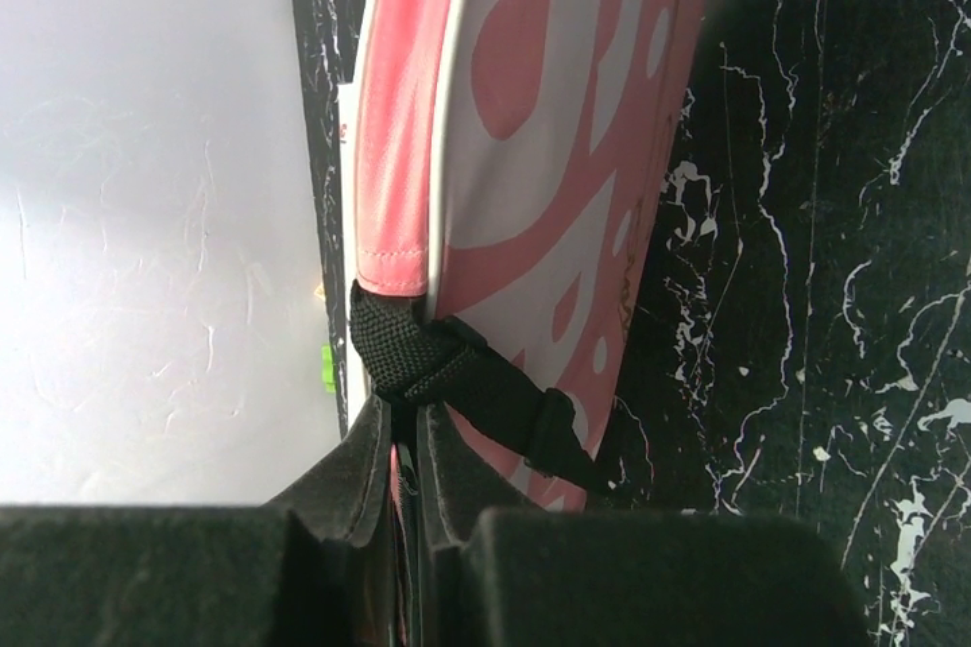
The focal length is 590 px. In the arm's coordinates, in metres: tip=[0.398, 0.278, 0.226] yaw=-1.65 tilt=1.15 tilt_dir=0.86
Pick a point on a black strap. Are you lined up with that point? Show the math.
Black strap: at (430, 360)
Where the gripper would land if lowered vertically: (838, 308)
Gap right in the picture ≈ 0.013 m (measured parallel to the ground, though from here the point appears left of the landing spot)
Gap up in the picture ≈ 0.017 m (measured parallel to the ground, though from here the point appears below the landing spot)
Picture right, in the arm's axes = (cos(yaw), sin(yaw)) = (cos(-1.65), sin(-1.65)) = (-0.079, -0.997)
Picture up, in the arm's axes = (-sin(yaw), cos(yaw)) = (0.997, -0.079)
Move = gap right × picture right + gap up × picture up = 0.013 × (-0.079, -0.997) + 0.017 × (0.997, -0.079) = (0.016, -0.014) m
Target = tip + move = (0.398, 0.278) + (0.016, -0.014) = (0.414, 0.264) m
Distance to move = √(0.016² + (-0.014)²) = 0.021 m
Lined up (within 0.02 m)? 0.021 ≥ 0.02, so no
